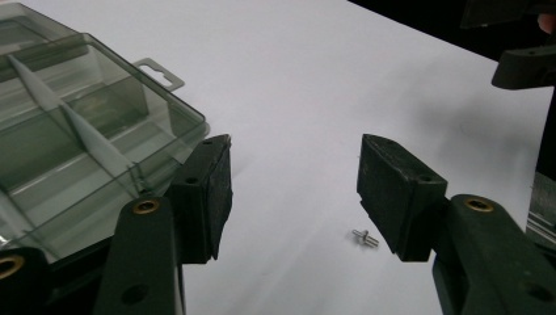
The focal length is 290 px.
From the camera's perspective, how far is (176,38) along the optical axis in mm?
292

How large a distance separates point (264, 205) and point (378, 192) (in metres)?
0.101

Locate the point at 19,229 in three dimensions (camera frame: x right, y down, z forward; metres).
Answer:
(-0.137, 0.038, 0.149)

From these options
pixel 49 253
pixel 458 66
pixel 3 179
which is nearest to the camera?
pixel 49 253

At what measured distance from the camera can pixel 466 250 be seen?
62mm

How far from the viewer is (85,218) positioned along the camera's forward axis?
130 mm

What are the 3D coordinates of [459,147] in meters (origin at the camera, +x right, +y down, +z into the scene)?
(0.160, -0.009, 0.249)

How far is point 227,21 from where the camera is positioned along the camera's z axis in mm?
331

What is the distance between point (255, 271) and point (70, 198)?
0.116 meters

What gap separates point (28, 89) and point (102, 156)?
8.9 centimetres

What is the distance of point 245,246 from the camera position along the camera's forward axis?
16.3 cm

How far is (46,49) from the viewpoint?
0.629 ft

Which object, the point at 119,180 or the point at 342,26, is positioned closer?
the point at 119,180

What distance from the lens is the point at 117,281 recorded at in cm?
5.0

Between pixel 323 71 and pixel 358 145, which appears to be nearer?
pixel 358 145

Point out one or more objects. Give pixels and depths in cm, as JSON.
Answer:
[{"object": "pin", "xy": [366, 238], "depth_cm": 17.6}]

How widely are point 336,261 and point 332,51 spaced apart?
24.1 centimetres

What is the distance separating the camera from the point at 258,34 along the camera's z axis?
0.323m
